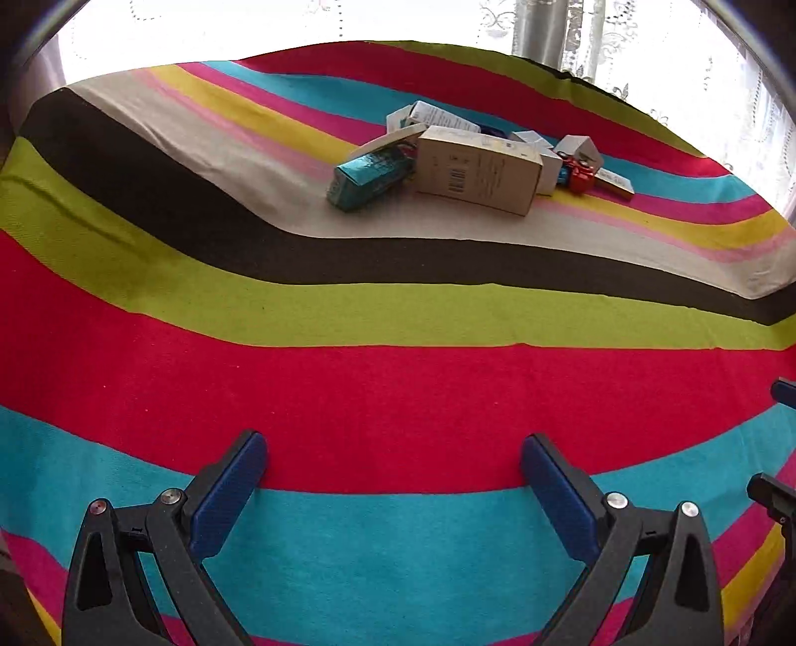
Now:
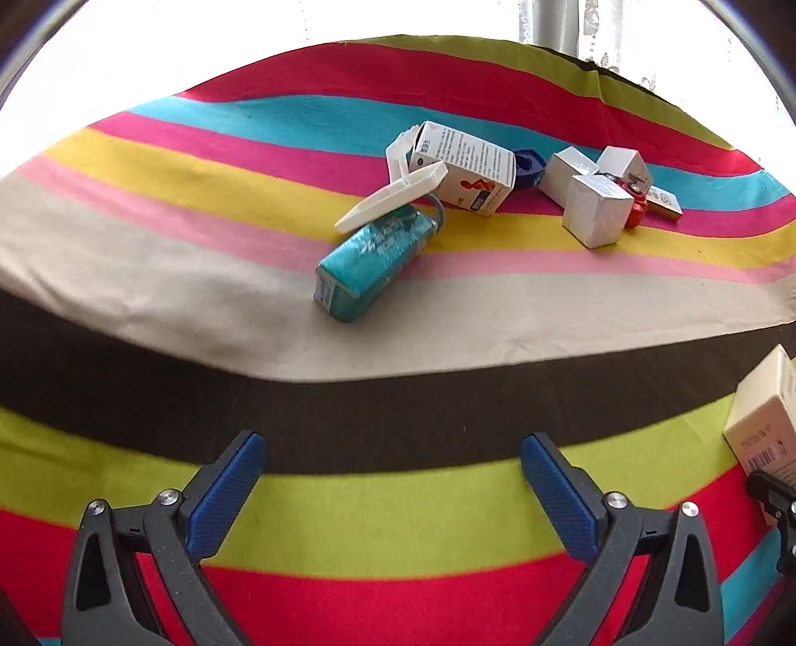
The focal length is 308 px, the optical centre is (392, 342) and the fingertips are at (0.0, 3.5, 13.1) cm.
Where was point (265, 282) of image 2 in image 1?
[296, 180]
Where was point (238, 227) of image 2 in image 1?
[281, 147]
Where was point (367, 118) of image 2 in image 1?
[376, 98]
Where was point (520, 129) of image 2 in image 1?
[495, 118]
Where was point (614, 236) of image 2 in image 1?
[555, 190]
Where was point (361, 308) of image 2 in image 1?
[360, 201]
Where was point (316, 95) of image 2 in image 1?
[340, 77]
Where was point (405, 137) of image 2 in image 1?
[402, 110]
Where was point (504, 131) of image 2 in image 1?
[480, 117]
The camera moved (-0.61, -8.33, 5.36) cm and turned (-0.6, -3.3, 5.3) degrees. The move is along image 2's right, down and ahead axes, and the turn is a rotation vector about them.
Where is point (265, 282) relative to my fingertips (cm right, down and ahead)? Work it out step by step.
Same point in image 1: (296, 180)
Lens distortion: too large to triangulate
Depth ≈ 14.0 cm
Right of the camera ≈ -6.2 cm
Down from the camera ≈ -3.0 cm
From the fingertips = (right, down, depth) - fingertips = (-6.2, -3.0, 14.0) - (0.0, 3.5, 13.1) = (-6.2, -6.5, 0.9) cm
If I closed now, would that point be between the fingertips? no
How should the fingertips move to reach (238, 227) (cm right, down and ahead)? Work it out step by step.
Same point in image 1: (281, 147)
Lens distortion: too large to triangulate
Depth ≈ 13.9 cm
Right of the camera ≈ -8.1 cm
Down from the camera ≈ -6.1 cm
From the fingertips = (right, down, depth) - fingertips = (-8.1, -6.1, 13.9) - (0.0, 3.5, 13.1) = (-8.1, -9.6, 0.8) cm
If I closed now, would that point be between the fingertips? no
